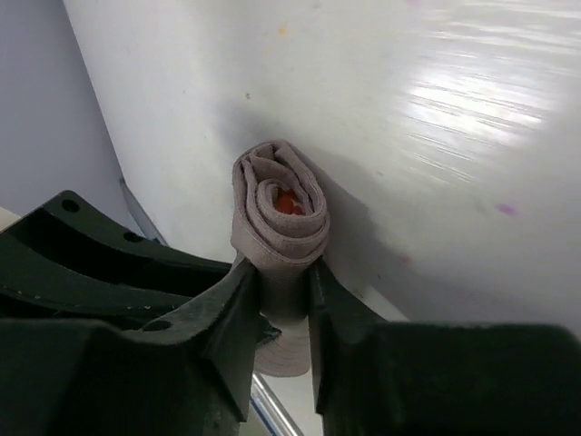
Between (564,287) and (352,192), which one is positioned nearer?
(564,287)

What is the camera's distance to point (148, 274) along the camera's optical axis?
17.1 cm

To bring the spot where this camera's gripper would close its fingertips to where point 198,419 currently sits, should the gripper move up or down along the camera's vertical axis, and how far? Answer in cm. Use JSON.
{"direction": "down", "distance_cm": 2.1}

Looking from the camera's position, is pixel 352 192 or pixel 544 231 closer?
pixel 544 231

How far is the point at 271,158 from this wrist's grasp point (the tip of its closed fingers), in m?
0.043

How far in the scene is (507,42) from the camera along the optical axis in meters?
0.071

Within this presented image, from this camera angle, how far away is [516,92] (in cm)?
7.3

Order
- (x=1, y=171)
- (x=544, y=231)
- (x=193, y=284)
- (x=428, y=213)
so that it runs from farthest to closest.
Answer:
1. (x=1, y=171)
2. (x=193, y=284)
3. (x=428, y=213)
4. (x=544, y=231)

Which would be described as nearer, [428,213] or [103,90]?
[428,213]

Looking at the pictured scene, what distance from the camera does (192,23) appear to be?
0.185 m

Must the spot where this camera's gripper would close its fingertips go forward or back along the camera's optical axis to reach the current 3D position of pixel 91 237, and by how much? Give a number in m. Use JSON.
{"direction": "forward", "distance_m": 0.019}

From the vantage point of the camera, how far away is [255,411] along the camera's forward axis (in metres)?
0.418

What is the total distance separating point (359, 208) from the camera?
5.12 inches

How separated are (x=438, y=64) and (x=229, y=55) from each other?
112 mm

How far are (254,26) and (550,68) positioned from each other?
109 mm

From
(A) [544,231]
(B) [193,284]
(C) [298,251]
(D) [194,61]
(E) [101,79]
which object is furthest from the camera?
(E) [101,79]

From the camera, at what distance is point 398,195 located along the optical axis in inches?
4.40

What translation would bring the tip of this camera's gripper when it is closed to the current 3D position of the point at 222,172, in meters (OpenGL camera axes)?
(-0.043, 0.047, -0.080)

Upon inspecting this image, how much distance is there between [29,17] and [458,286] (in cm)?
66.1

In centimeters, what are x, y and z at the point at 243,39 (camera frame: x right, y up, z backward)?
(-2.3, 7.5, -15.1)

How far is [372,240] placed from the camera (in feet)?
0.428

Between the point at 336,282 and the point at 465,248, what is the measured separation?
3.7cm

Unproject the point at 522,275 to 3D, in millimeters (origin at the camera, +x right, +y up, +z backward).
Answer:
(56, -15, -88)

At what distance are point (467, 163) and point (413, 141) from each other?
17 millimetres

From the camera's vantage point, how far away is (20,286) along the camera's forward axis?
0.135 metres

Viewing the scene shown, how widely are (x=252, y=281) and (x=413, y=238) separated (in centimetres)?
5.5

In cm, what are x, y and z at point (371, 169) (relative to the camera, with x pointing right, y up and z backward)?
(2.4, 1.5, -11.7)
